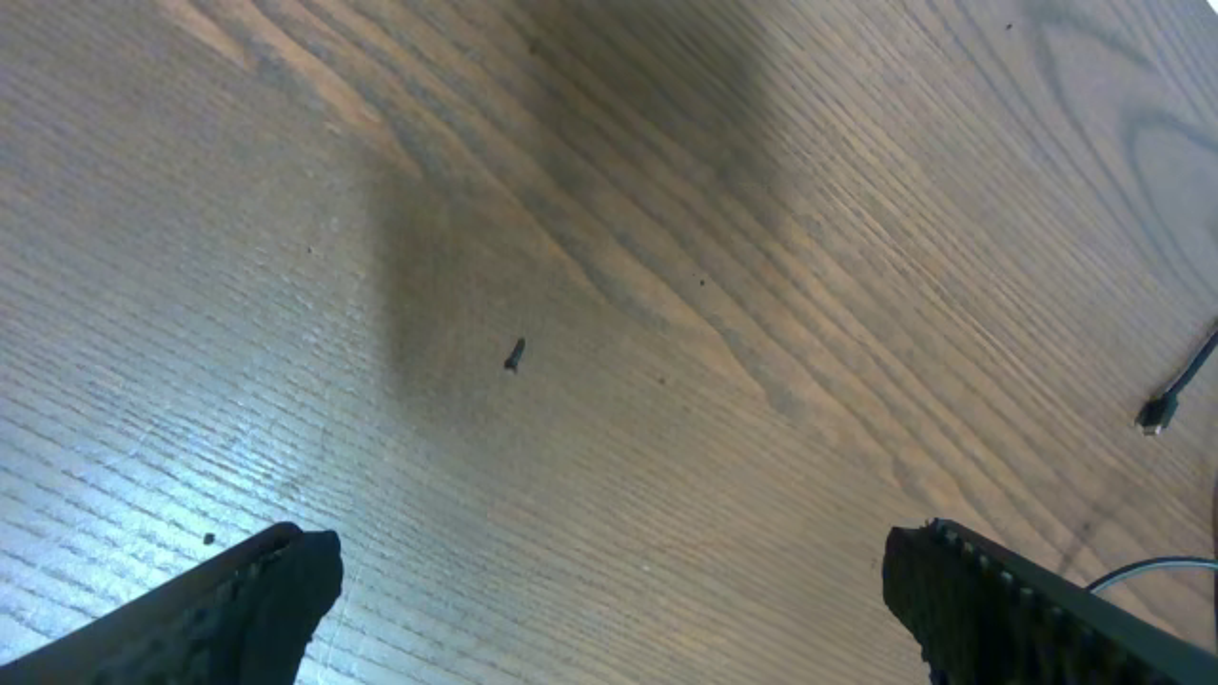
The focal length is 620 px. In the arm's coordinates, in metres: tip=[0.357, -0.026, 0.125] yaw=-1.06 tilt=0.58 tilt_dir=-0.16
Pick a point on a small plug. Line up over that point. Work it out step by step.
Small plug: pixel (1156, 411)
Spot straight below the gripper: (469, 434)
Error right in the picture: about 0.387 m
Error up in the picture: about -0.006 m (as if seen from straight overhead; perspective puts the point's pixel above the landing spot)
Picture right, in the arm's axes = (cos(yaw), sin(yaw)) = (cos(-1.06), sin(-1.06)) = (0.489, -0.872)
Picture up, in the arm's axes = (-sin(yaw), cos(yaw)) = (0.872, 0.489)
Move = error right * picture right + error up * picture up = 0.387 * (0.489, -0.872) + (-0.006) * (0.872, 0.489) = (0.184, -0.340) m
Target = tip + move = (0.357, -0.026) + (0.184, -0.340) = (0.541, -0.366) m
Distance to move = sqrt(0.184^2 + (-0.340)^2) = 0.387 m
Lined up already (within 0.02 m)? 0.387 >= 0.02, so no
